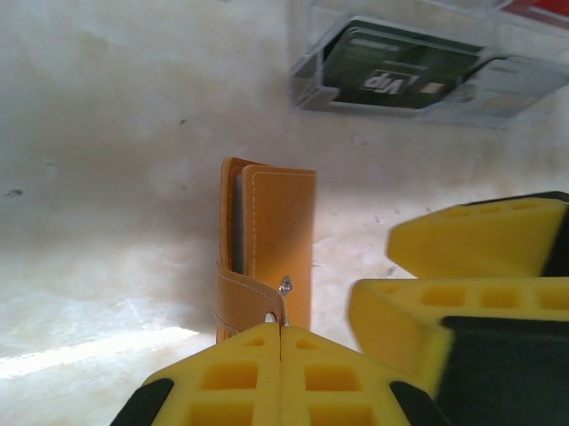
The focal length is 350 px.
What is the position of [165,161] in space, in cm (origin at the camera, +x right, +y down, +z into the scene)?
(-5.5, -2.7, 17.0)

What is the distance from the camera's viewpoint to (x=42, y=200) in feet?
0.490

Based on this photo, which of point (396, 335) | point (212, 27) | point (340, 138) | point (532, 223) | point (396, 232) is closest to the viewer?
point (396, 335)

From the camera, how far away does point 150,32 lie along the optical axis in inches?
6.37

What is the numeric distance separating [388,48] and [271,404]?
0.537 feet

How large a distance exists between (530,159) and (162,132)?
29.9 cm

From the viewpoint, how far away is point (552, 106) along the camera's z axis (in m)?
0.301

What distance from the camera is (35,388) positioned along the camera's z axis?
6.07 inches

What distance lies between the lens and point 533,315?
0.230 feet

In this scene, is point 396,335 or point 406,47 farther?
point 406,47

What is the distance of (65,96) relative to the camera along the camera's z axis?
0.150 m

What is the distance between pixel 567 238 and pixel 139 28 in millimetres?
194

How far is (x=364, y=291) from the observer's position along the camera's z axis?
98 millimetres

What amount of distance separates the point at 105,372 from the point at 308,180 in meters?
0.135

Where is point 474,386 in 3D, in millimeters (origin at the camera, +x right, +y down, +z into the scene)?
(39, 34, 69)

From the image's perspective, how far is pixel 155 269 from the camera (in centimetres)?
17.2

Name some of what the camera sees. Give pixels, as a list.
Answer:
- clear tray (311,84)

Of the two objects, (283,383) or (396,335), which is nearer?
(283,383)
